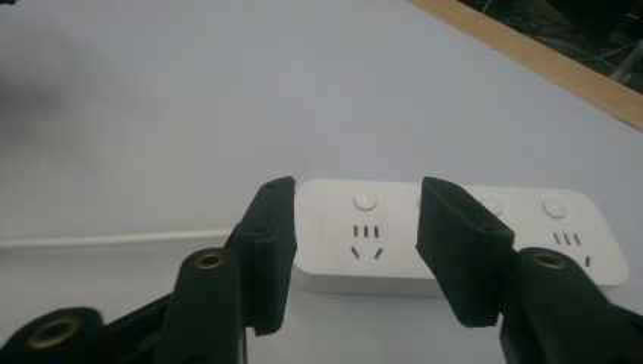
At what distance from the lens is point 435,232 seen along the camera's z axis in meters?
0.090

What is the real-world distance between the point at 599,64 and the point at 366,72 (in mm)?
1858

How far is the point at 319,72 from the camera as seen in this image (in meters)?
0.341

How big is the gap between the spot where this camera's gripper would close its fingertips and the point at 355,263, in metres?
0.087

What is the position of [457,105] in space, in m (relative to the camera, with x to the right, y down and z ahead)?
(0.132, -0.074, 0.320)

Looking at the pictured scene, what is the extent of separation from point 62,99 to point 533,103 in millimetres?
451

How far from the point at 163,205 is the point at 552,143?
0.335 metres

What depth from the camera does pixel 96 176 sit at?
25.6 cm

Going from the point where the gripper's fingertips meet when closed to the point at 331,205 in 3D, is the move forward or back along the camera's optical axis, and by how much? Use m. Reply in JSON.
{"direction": "forward", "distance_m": 0.098}

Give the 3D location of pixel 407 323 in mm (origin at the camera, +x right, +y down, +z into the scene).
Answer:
(53, 87, 201)

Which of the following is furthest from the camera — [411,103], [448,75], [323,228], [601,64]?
[601,64]

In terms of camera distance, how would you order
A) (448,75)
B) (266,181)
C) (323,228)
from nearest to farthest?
1. (323,228)
2. (266,181)
3. (448,75)

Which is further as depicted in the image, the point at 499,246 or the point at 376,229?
the point at 376,229

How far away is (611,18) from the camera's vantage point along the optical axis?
155.5 cm

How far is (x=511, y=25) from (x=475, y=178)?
1.929 m

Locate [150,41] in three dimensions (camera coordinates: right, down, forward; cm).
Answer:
(-18.8, -15.5, 36.2)

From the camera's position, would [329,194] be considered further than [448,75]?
No

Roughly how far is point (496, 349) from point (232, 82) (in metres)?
0.305

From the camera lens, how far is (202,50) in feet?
1.164

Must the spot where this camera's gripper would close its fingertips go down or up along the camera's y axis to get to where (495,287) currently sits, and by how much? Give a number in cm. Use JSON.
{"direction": "down", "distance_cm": 1.7}

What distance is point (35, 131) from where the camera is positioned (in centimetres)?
28.1

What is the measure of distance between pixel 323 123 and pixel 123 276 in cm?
19.3

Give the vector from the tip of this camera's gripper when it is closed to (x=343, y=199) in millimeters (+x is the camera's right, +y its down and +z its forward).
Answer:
(6, 5, 101)

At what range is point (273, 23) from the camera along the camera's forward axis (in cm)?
39.1

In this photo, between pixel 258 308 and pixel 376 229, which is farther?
pixel 376 229

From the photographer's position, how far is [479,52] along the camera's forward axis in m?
0.372

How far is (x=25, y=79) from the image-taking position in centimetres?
31.8
